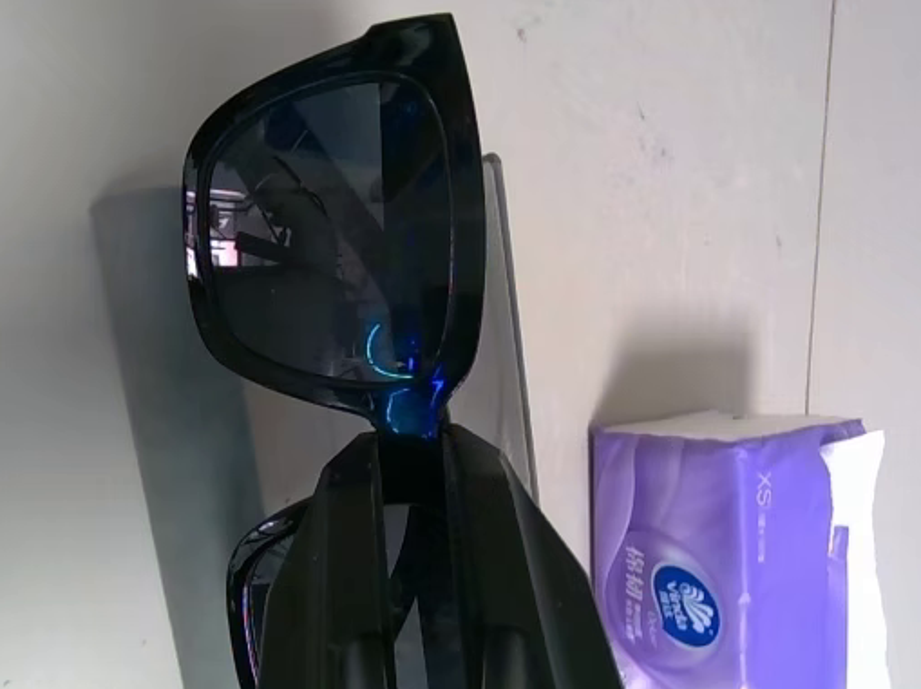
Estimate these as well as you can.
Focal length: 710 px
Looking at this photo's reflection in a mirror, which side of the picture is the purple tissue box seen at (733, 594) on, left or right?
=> left
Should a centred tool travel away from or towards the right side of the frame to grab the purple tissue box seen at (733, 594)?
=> towards
